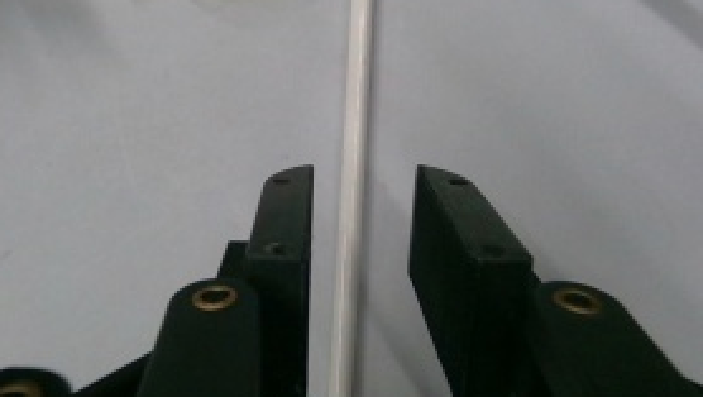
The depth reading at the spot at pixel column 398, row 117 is 159 millimeters.
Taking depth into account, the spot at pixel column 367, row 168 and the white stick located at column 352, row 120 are 16 millimeters apart.
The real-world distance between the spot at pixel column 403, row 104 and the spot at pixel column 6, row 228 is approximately 125 millimeters.
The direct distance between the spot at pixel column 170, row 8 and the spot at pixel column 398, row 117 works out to 92 millimeters.
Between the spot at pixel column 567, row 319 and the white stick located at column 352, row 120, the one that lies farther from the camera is the white stick located at column 352, row 120.
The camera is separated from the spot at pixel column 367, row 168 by 154 millimeters.
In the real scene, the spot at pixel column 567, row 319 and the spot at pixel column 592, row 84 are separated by 109 millimeters, point to point.
